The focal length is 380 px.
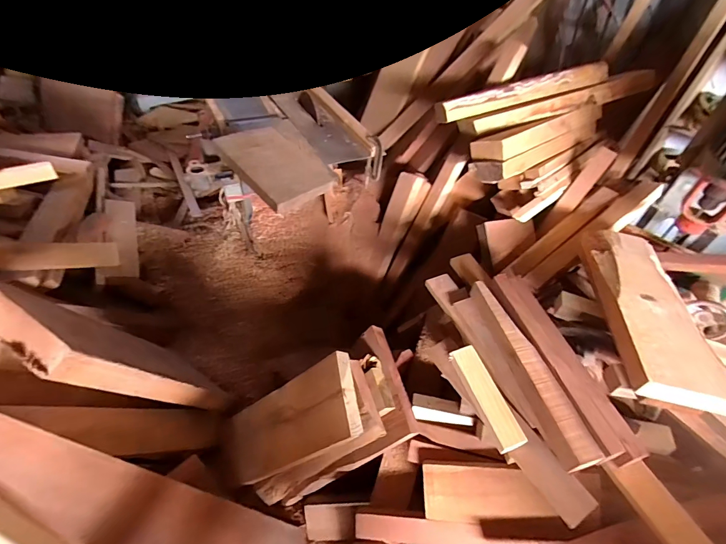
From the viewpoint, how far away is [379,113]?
64.95 inches

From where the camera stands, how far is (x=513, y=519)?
818mm

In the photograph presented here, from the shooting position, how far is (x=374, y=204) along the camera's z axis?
1501 millimetres

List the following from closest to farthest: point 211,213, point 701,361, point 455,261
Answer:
point 701,361, point 455,261, point 211,213

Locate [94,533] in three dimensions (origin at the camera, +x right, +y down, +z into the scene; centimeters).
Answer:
(-54.8, 53.5, 76.9)

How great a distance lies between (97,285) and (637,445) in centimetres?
153.9

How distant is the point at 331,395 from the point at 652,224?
1.140 meters

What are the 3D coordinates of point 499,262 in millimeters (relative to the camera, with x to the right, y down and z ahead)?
(392, -28, 1089)

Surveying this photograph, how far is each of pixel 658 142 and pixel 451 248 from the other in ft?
2.805

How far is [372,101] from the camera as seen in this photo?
1702mm

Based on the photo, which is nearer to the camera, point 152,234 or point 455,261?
point 455,261

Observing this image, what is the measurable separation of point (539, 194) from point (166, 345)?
1.335 m

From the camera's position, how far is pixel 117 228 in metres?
1.442

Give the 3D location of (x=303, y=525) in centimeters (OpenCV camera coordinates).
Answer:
(-17.2, 73.2, 108.7)

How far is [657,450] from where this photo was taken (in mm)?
825

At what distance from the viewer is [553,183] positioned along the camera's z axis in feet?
3.627

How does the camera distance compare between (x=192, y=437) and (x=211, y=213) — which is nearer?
(x=192, y=437)

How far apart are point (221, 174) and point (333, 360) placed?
945 mm

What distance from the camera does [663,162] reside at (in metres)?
1.361

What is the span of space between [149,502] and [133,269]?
87.2cm

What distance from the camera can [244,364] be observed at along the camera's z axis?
1.407 meters

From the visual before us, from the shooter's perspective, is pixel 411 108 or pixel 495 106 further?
pixel 411 108

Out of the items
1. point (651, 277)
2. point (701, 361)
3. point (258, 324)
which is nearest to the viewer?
point (701, 361)
